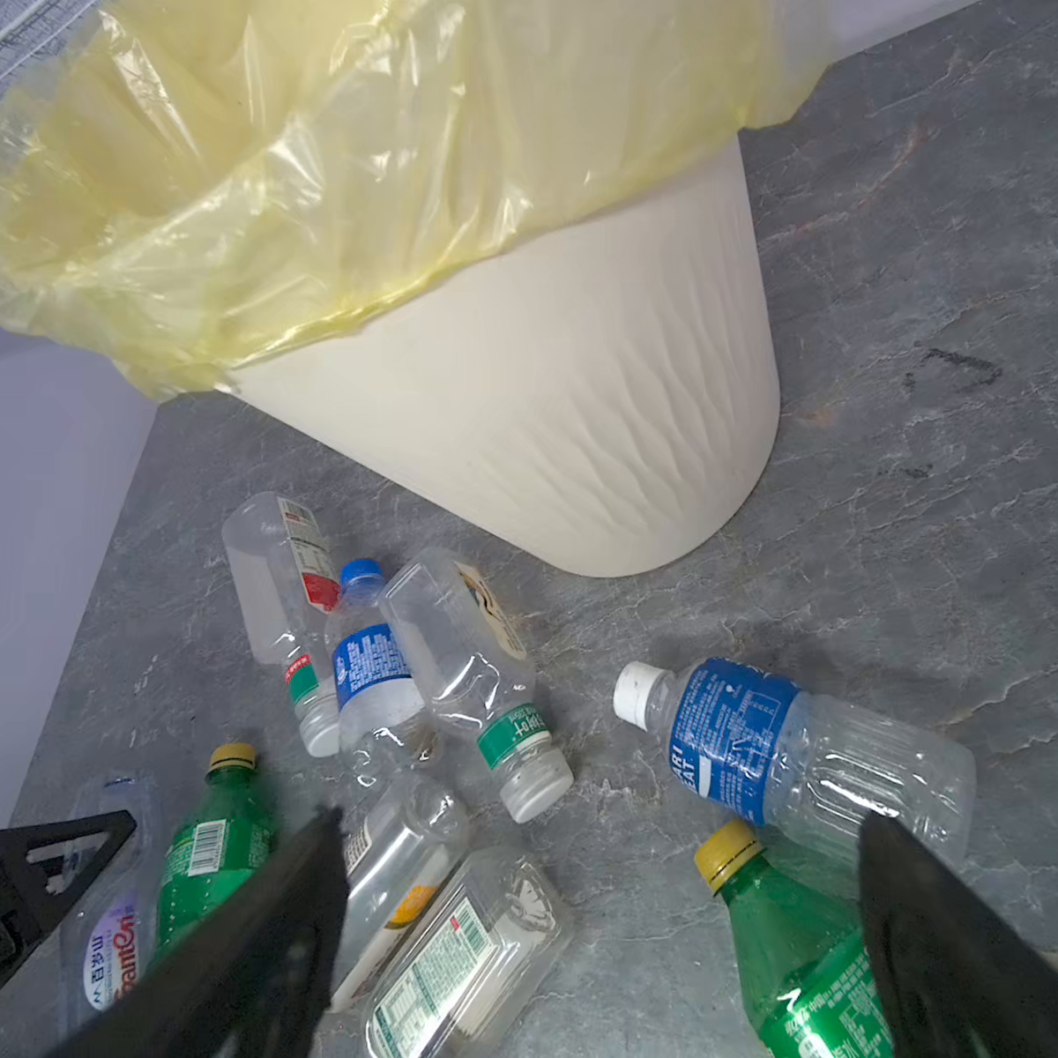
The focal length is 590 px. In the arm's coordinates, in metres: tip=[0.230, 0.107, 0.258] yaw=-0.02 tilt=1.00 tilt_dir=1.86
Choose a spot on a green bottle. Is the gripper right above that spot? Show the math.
Green bottle: pixel (805, 975)
Where the gripper would land: (795, 833)
Offset right in the image ≈ -0.002 m
Offset up in the image ≈ -0.046 m
Image right, in the arm's axes = (cos(yaw), sin(yaw)) = (cos(-0.02), sin(-0.02)) = (1.000, -0.020)
Image up, in the arm's axes = (-sin(yaw), cos(yaw)) = (0.020, 1.000)
Move = offset right · image right + offset up · image up = -0.002 · (1.000, -0.020) + (-0.046) · (0.020, 1.000) = (-0.003, -0.046) m
Goal = tip + move = (0.230, 0.107) + (-0.003, -0.046) = (0.227, 0.061) m
Distance to move = √((-0.003)² + (-0.046)²) = 0.046 m
Lined up (within 0.02 m)? 0.046 ≥ 0.02, so no
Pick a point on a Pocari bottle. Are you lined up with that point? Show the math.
Pocari bottle: pixel (805, 762)
Where the gripper would land: (795, 833)
Offset right in the image ≈ 0.010 m
Offset up in the image ≈ 0.025 m
Image right, in the arm's axes = (cos(yaw), sin(yaw)) = (cos(-0.02), sin(-0.02)) = (1.000, -0.020)
Image up, in the arm's axes = (-sin(yaw), cos(yaw)) = (0.020, 1.000)
Move = offset right · image right + offset up · image up = 0.010 · (1.000, -0.020) + 0.025 · (0.020, 1.000) = (0.011, 0.025) m
Goal = tip + move = (0.230, 0.107) + (0.011, 0.025) = (0.241, 0.132) m
Distance to move = √(0.011² + 0.025²) = 0.027 m
Lined up (within 0.02 m)? 0.027 ≥ 0.02, so no
